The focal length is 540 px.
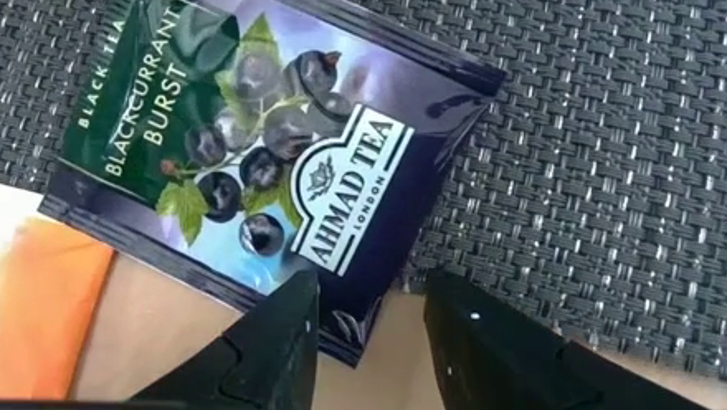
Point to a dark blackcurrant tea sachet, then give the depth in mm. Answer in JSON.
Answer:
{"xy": [261, 146], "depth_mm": 113}

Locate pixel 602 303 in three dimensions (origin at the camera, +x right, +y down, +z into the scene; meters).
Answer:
(0.048, 0.020, 0.114)

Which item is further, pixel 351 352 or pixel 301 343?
pixel 351 352

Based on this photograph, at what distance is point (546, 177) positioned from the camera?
11.8 centimetres

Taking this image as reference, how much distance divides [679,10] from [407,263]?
0.082m

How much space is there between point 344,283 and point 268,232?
0.063 ft

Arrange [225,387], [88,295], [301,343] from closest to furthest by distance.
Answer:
[225,387]
[301,343]
[88,295]

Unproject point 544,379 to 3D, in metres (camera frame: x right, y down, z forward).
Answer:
(0.021, 0.021, 0.066)

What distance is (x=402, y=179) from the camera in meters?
0.113

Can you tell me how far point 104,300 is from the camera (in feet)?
0.372

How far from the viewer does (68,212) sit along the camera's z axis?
0.115 m

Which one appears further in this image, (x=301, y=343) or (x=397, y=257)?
(x=397, y=257)

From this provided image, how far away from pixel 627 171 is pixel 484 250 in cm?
3.4

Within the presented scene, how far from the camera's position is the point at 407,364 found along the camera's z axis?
0.368 feet

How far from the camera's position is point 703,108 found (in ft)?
0.395

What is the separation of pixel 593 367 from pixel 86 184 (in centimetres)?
10.5

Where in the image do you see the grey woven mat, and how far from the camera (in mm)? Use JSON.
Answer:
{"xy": [633, 96], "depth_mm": 121}

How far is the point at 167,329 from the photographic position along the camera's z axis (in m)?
0.113

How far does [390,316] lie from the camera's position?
114 millimetres
